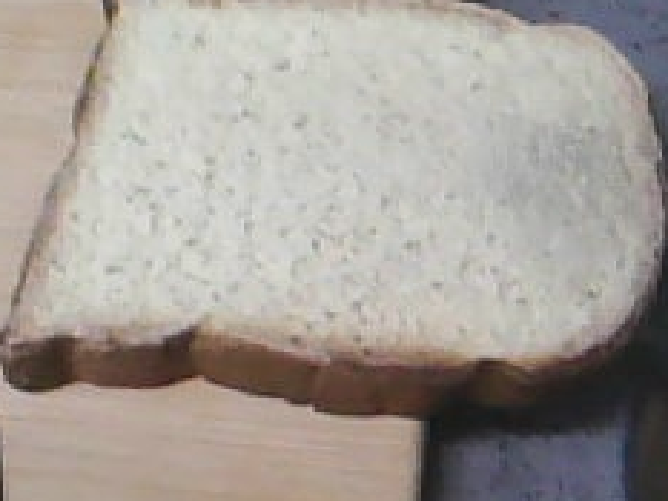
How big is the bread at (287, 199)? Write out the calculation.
Real size ≈ 13.4 cm
Opposite edges: (57, 182), (663, 229)
Size in the image = √((663 − 57)² + (229 − 182)²) = 608 px
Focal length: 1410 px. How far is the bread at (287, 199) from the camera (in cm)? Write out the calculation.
Distance = focal length × real size / size in the image = 1410 × 13.4 / 608 = 31.1 cm
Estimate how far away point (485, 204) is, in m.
0.310
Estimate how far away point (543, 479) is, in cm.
30.2
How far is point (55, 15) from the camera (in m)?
0.379
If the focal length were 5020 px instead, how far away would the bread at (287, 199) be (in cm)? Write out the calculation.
Distance = focal length × real size / size in the image = 5020 × 13.4 / 608 = 110.6 cm
